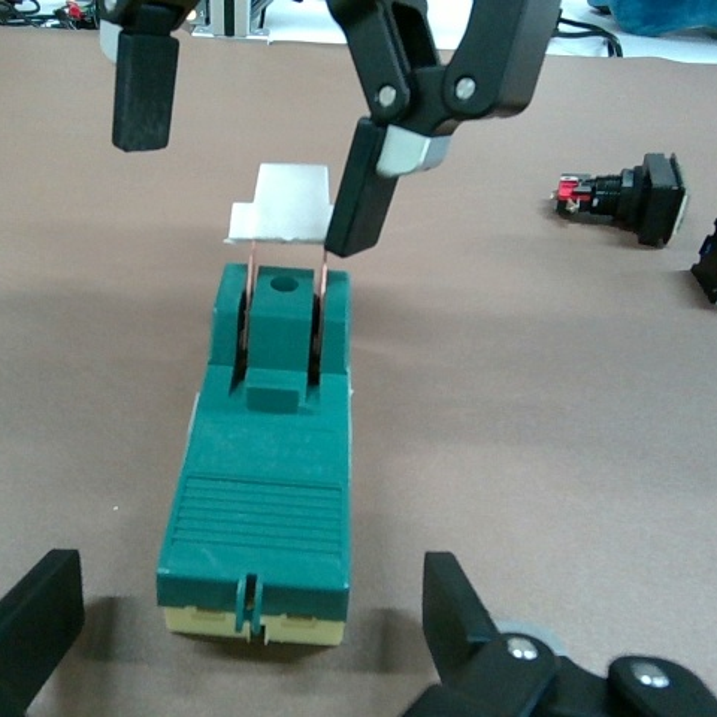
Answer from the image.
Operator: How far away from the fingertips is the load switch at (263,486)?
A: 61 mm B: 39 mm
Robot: B: 39 mm
